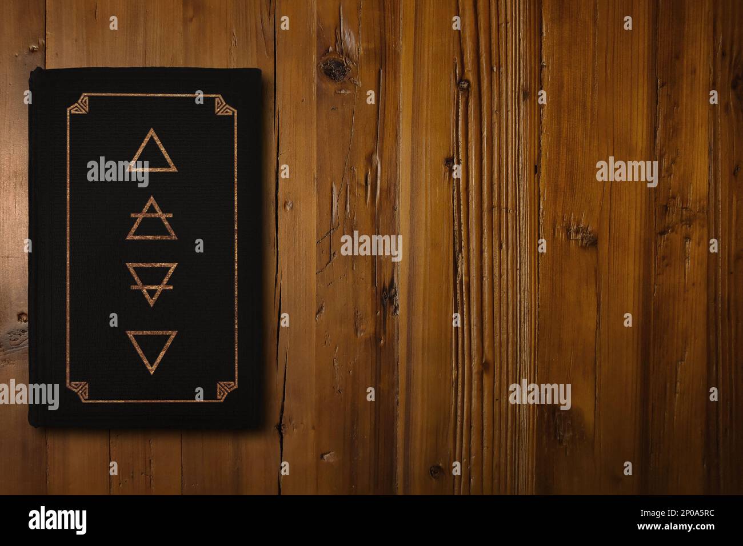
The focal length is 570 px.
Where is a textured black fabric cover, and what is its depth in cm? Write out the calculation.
Location: (111, 247)
Edge pixels: (144, 68), (150, 425)
Apparent size = √((150 − 144)² + (425 − 68)²) = 357 px
True size ≈ 21.0 cm
Distance from the camera = focal length × true size / apparent size = 570 × 21.0 / 357 = 33.5 cm
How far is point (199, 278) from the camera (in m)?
0.337
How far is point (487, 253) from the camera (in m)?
0.345
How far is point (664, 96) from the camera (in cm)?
34.5
